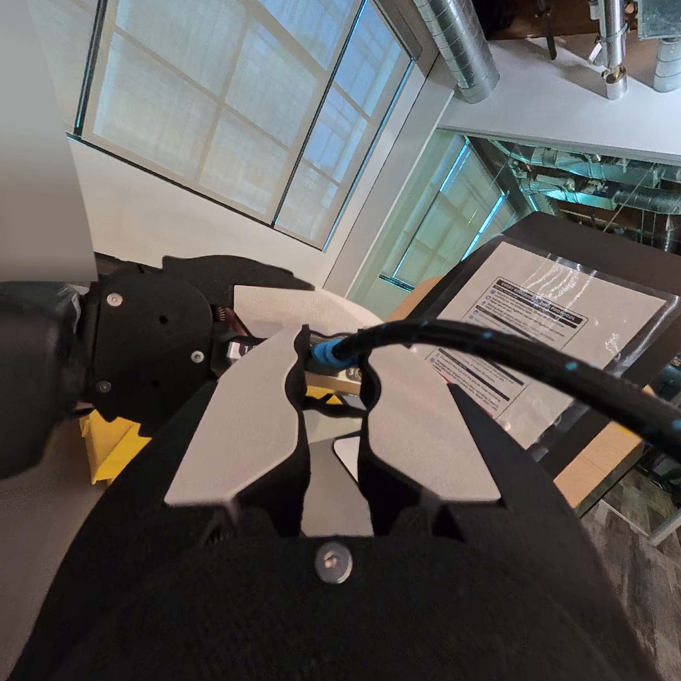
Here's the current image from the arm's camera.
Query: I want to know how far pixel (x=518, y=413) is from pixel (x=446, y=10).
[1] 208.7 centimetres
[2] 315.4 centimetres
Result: [2] 315.4 centimetres
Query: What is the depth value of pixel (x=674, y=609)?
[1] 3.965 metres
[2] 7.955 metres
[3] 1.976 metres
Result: [3] 1.976 metres
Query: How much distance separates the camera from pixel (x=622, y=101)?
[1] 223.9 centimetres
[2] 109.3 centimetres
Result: [1] 223.9 centimetres
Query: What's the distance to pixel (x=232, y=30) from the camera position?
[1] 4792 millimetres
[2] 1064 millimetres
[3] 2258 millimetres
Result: [3] 2258 millimetres
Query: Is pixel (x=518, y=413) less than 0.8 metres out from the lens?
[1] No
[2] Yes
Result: [2] Yes
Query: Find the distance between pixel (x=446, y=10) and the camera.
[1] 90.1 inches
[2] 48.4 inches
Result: [1] 90.1 inches
